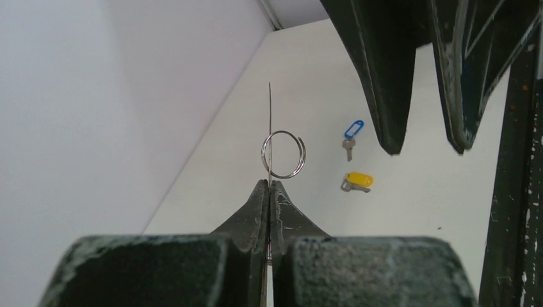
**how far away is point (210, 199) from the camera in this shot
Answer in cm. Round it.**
67

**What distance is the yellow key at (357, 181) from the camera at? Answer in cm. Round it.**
49

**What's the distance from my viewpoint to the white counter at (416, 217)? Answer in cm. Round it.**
41

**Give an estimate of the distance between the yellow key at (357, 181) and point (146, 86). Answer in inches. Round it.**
22

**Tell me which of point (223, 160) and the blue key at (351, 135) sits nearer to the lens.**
blue key at (351, 135)

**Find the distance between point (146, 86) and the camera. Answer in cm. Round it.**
70

